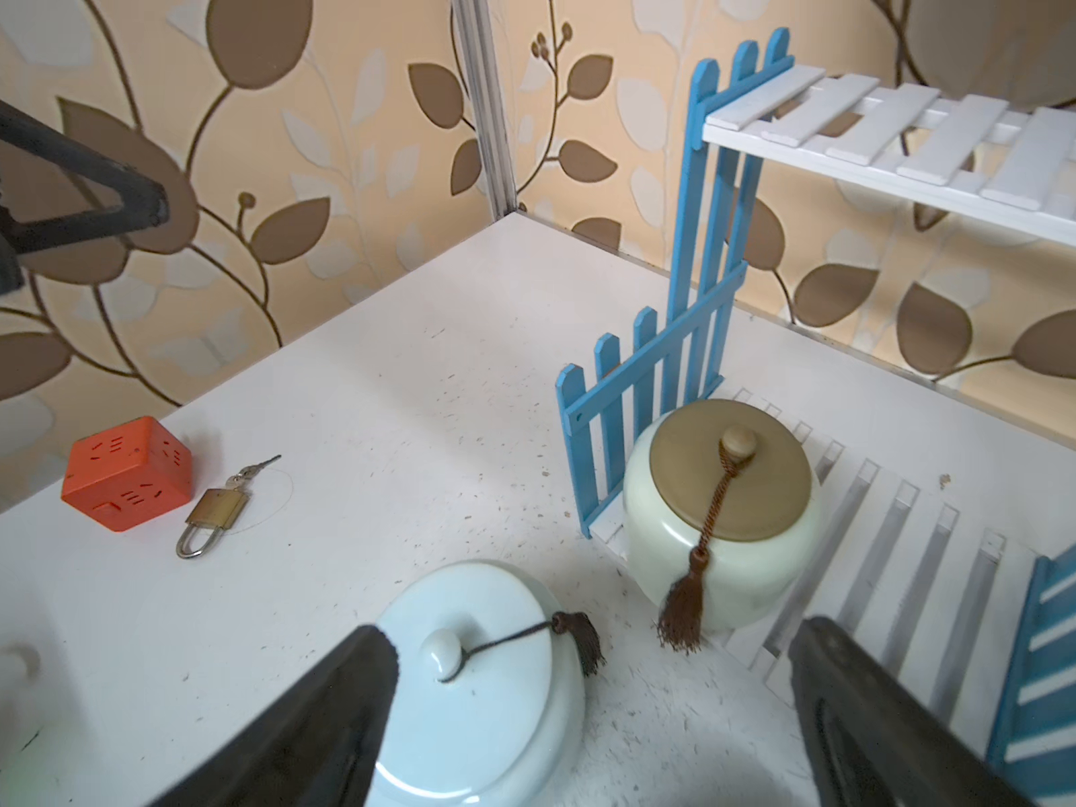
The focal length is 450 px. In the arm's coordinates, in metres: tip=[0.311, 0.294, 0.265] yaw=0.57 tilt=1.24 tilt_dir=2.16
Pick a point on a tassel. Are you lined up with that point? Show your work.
Tassel: pixel (684, 603)
Spot straight below the gripper: (604, 797)
Offset right in the image: about 0.050 m
Offset up in the image: about 0.077 m
Image right, in the arm's axes = (cos(yaw), sin(yaw)) = (cos(0.57), sin(0.57)) = (0.842, 0.540)
Image up, in the arm's axes = (-sin(yaw), cos(yaw)) = (-0.540, 0.842)
Move = offset right * image right + offset up * image up = 0.050 * (0.842, 0.540) + 0.077 * (-0.540, 0.842) = (0.001, 0.092) m
Target = tip + move = (0.311, 0.294) + (0.001, 0.092) = (0.312, 0.386) m
Length of the move = sqrt(0.001^2 + 0.092^2) = 0.092 m
Lined up (within 0.02 m)? 0.092 >= 0.02, so no
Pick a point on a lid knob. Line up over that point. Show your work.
Lid knob: pixel (442, 648)
Spot straight below the gripper: (604, 797)
Offset right in the image: about -0.076 m
Offset up in the image: about 0.041 m
Image right, in the arm's axes = (cos(yaw), sin(yaw)) = (cos(0.57), sin(0.57)) = (0.842, 0.540)
Image up, in the arm's axes = (-sin(yaw), cos(yaw)) = (-0.540, 0.842)
Move = offset right * image right + offset up * image up = -0.076 * (0.842, 0.540) + 0.041 * (-0.540, 0.842) = (-0.086, -0.007) m
Target = tip + move = (0.311, 0.294) + (-0.086, -0.007) = (0.225, 0.287) m
Length of the move = sqrt((-0.086)^2 + (-0.007)^2) = 0.086 m
Lined up before the move (within 0.02 m)? 0.086 >= 0.02, so no
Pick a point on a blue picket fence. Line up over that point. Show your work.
Blue picket fence: pixel (1069, 771)
Spot straight below the gripper: (604, 797)
Offset right in the image: about 0.228 m
Offset up in the image: about 0.005 m
Image right, in the arm's axes = (cos(yaw), sin(yaw)) = (cos(0.57), sin(0.57)) = (0.842, 0.540)
Image up, in the arm's axes = (-sin(yaw), cos(yaw)) = (-0.540, 0.842)
Move = offset right * image right + offset up * image up = 0.228 * (0.842, 0.540) + 0.005 * (-0.540, 0.842) = (0.189, 0.127) m
Target = tip + move = (0.311, 0.294) + (0.189, 0.127) = (0.500, 0.421) m
Length of the move = sqrt(0.189^2 + 0.127^2) = 0.228 m
Lined up before the move (within 0.02 m)? 0.228 >= 0.02, so no
